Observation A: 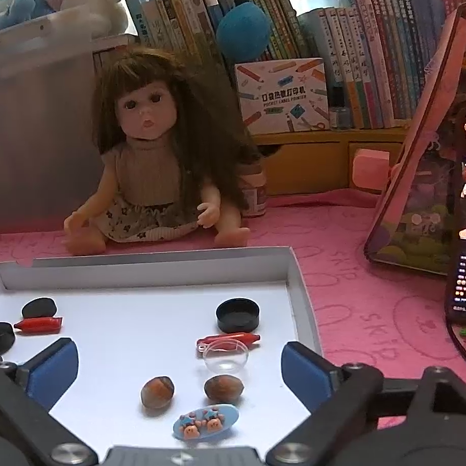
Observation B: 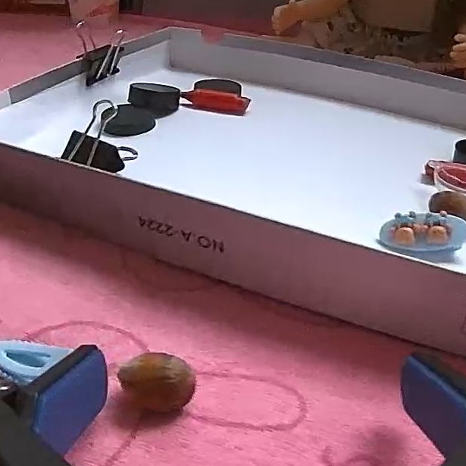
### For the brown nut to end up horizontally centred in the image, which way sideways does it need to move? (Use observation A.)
right

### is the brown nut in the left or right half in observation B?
left

